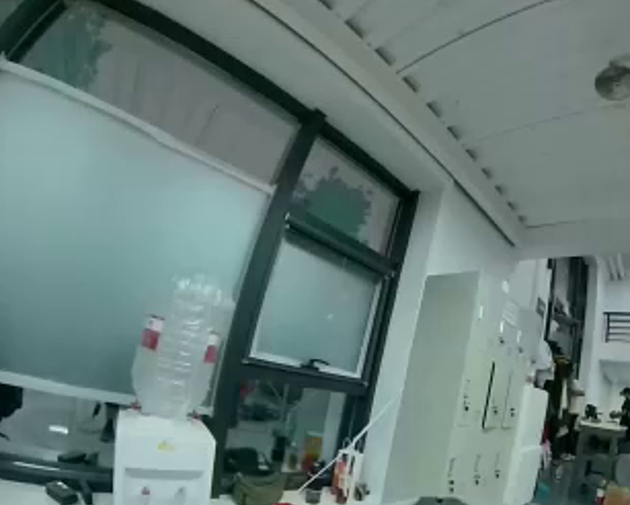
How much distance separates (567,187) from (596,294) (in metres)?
5.501

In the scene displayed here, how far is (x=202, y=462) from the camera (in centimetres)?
86.7

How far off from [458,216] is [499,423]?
1.583 meters

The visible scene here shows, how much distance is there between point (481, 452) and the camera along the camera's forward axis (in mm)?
1357

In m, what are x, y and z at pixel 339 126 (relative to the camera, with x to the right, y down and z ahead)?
(0.127, -0.831, 2.127)

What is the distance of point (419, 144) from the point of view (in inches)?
83.17

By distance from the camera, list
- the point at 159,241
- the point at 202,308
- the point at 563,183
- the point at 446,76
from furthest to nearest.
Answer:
the point at 563,183, the point at 446,76, the point at 159,241, the point at 202,308

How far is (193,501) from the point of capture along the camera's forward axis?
0.829 meters

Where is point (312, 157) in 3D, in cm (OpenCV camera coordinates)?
(-2.8, -60.8, 211.2)

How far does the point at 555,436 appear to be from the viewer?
2.226m

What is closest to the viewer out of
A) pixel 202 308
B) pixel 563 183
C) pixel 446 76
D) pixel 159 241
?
pixel 202 308

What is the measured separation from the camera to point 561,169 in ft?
6.329

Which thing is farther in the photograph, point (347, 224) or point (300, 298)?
point (347, 224)

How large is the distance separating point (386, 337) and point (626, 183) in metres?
2.220

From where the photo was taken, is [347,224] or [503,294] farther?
[347,224]

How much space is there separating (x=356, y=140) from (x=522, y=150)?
1.203m

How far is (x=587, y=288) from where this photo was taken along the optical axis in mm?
5440

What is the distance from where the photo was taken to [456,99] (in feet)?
6.299

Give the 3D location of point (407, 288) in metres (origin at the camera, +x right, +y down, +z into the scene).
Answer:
(0.609, 0.227, 2.045)

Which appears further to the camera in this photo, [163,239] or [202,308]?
[163,239]

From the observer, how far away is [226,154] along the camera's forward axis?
1.809 m

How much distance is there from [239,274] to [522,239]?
104.50 inches

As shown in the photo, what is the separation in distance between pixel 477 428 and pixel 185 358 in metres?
1.504
